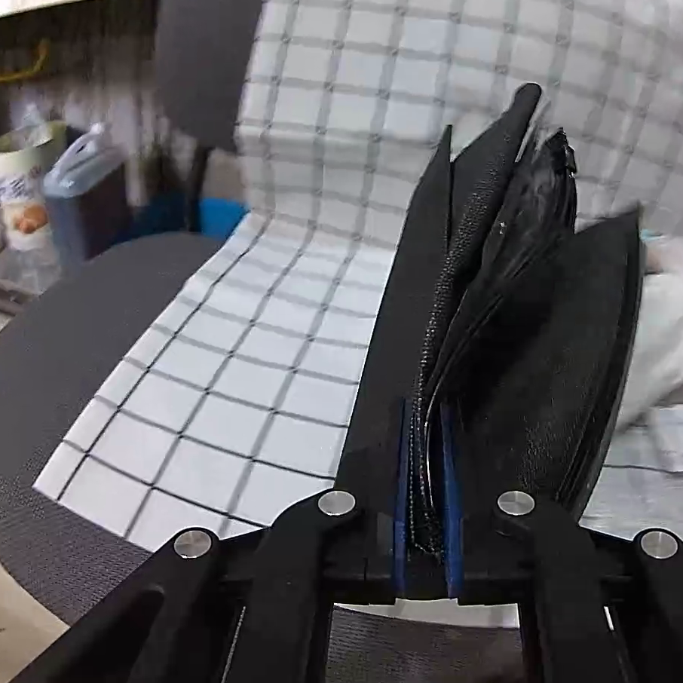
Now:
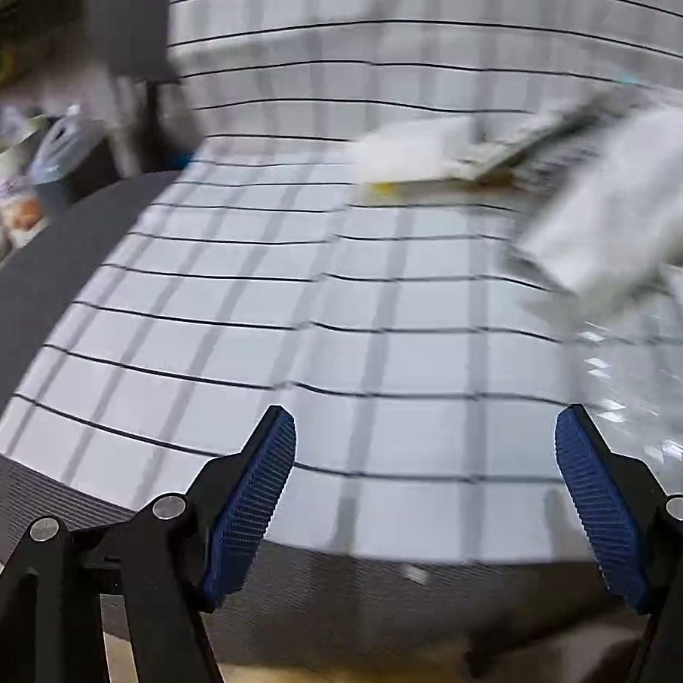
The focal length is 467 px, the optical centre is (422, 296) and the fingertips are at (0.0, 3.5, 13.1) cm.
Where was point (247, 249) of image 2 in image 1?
[297, 340]
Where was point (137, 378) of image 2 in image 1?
[196, 449]
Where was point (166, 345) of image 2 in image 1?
[223, 422]
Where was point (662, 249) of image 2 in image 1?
[649, 397]
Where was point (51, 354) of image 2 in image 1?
[103, 408]
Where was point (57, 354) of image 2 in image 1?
[109, 409]
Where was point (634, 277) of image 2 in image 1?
[623, 417]
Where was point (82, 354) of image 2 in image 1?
[136, 414]
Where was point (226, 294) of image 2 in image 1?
[281, 383]
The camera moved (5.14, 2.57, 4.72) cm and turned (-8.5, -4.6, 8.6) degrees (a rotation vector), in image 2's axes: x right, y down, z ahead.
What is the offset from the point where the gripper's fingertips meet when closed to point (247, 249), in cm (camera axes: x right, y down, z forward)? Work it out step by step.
In image 1: (297, 340)
Lens distortion: small
Corrected for the turn = (297, 340) rotated by (8.5, 4.6, -8.6) degrees = (340, 286)
Parallax in x = 340 - 247 = 93 px
Pixels from centre = 340 - 422 = -82 px
Depth = (focal length · move right - pixels from centre · move ahead) / parallax = (467 · 5.14 - (-82) · 4.72) / 93 = (2400.38 - (-387.04)) / 93 = 2787.42 / 93 = 30.0 cm
Right of the camera ≈ -11.9 cm
Down from the camera ≈ -3.2 cm
From the fingertips = (right, down, depth) - fingertips = (-11.9, -3.2, 30.0) - (0.0, 3.5, 13.1) = (-11.9, -6.7, 16.9) cm
If I closed now, would that point be between the fingertips? no
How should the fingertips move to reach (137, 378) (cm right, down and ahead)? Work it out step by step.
In image 1: (196, 449)
Lens distortion: too large to triangulate
Depth ≈ 20.8 cm
Right of the camera ≈ -14.9 cm
Down from the camera ≈ 4.3 cm
From the fingertips = (right, down, depth) - fingertips = (-14.9, 4.3, 20.8) - (0.0, 3.5, 13.1) = (-14.9, 0.8, 7.7) cm
If I closed now, would that point be between the fingertips? no
